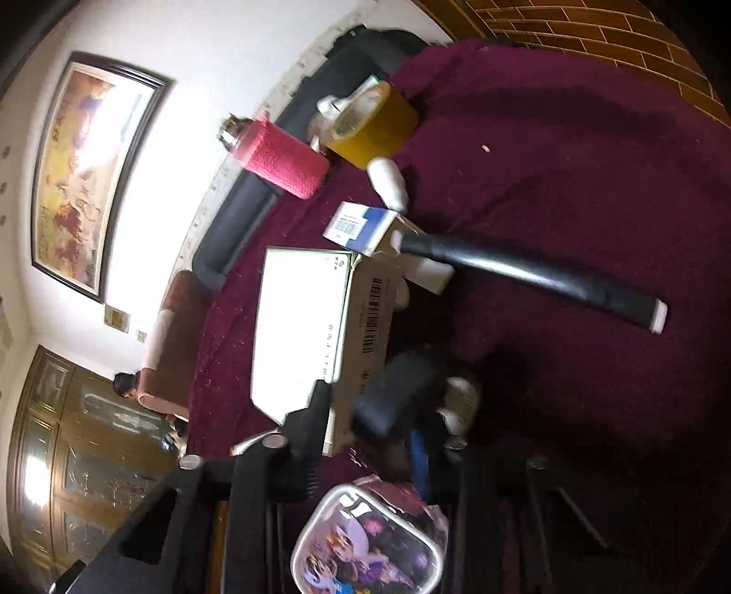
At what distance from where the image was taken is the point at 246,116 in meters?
1.168

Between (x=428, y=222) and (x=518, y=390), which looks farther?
(x=428, y=222)

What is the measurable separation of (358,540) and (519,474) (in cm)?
9.2

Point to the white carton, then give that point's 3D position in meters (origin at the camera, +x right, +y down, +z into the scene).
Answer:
(296, 320), at (-0.035, 0.002, 0.147)

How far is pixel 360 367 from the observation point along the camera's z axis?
0.140 m

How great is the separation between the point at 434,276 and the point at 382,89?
9.76 inches

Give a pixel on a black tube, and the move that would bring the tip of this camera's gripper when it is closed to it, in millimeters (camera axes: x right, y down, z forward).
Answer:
(526, 279), offset (75, -53, -15)

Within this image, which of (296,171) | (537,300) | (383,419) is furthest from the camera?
(296,171)

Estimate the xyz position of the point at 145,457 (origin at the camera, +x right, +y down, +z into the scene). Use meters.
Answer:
(-2.440, 1.600, 2.158)

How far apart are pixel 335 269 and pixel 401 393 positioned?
2.59 inches

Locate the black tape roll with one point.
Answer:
[402, 389]

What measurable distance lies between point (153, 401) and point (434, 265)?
1605 millimetres

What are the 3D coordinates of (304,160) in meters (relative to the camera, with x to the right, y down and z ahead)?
(-0.084, -0.230, 0.365)

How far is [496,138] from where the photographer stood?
165 mm

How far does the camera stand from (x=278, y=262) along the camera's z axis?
159 mm

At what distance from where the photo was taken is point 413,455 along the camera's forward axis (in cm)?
7.7

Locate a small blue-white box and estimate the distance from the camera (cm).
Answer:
(360, 226), 19.3 cm

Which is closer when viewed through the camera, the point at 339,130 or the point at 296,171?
the point at 339,130

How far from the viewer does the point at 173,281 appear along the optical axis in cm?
166.7

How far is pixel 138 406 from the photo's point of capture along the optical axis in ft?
8.041

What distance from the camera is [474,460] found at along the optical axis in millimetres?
66
